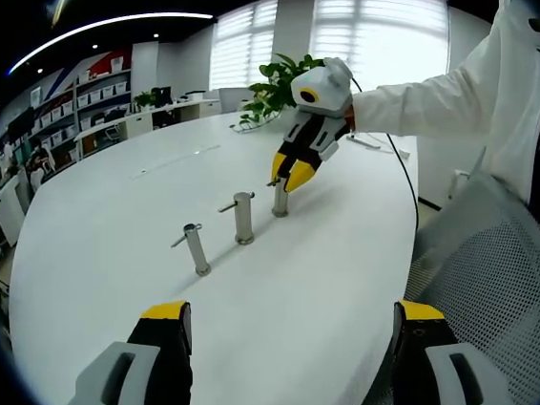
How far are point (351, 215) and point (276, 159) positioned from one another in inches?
6.11

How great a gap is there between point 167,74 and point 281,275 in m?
5.863

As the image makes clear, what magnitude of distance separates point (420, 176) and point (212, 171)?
2.313 m

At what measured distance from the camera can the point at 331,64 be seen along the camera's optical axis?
0.690ft

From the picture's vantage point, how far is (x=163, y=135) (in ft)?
2.626

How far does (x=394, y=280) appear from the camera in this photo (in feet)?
0.664

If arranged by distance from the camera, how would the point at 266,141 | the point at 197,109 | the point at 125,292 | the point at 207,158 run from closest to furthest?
the point at 125,292
the point at 207,158
the point at 266,141
the point at 197,109

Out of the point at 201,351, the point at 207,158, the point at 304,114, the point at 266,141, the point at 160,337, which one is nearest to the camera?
the point at 160,337

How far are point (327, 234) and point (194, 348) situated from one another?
0.223 metres

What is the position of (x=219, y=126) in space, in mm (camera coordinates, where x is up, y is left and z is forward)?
(363, 243, 897)

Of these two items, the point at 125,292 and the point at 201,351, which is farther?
the point at 125,292

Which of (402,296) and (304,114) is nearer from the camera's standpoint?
(402,296)

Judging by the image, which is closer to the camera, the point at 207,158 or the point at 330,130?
the point at 330,130

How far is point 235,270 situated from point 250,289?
31 millimetres

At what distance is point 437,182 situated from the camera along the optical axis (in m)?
1.703

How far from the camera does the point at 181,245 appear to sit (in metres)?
0.249

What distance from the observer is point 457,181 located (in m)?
1.166

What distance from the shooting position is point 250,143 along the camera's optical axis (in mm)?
640

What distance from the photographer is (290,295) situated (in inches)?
7.57

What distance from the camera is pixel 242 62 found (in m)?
2.944

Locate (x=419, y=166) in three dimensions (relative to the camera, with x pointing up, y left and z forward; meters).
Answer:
(0.443, -1.673, 1.804)

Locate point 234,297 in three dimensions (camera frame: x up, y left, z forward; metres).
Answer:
(-0.096, 0.038, 0.189)

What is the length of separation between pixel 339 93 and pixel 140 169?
0.509 meters
